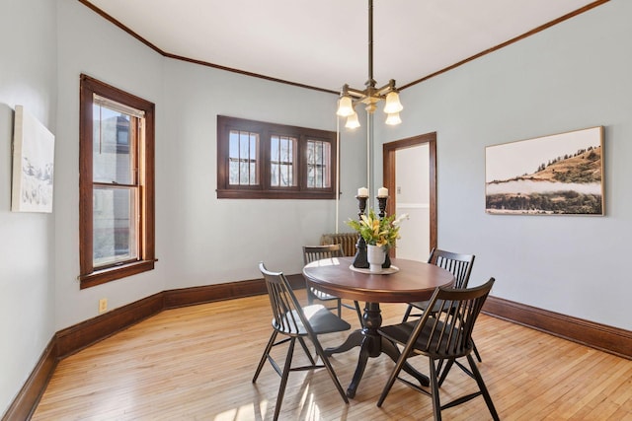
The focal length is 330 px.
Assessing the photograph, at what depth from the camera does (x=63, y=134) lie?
2.70m

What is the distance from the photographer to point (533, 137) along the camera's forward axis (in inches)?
130

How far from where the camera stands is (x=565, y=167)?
3059 mm

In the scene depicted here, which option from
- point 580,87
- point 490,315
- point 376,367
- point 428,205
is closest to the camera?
point 376,367

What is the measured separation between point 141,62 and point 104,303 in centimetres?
247

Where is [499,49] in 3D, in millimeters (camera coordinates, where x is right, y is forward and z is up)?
(2000, 3598, 1758)

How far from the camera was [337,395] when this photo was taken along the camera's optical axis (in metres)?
2.15

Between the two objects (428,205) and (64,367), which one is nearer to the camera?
(64,367)

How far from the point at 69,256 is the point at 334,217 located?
3.29 m

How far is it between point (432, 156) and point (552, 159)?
4.80ft

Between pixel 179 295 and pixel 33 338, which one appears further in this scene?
pixel 179 295

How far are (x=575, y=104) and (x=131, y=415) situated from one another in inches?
167

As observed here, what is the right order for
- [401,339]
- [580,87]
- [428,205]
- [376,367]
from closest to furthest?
[401,339], [376,367], [580,87], [428,205]

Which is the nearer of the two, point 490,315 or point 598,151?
point 598,151

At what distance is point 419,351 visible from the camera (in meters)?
1.81

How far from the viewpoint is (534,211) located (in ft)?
10.8

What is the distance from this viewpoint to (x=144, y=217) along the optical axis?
3.60 m

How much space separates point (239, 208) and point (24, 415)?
2.81m

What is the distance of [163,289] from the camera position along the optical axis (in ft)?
12.6

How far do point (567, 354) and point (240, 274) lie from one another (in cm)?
350

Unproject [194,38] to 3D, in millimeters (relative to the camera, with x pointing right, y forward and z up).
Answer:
(-1280, 3457, 1803)

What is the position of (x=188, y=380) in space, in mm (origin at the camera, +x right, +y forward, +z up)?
(-913, 2354, -1213)

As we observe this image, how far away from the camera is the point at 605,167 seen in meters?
2.82
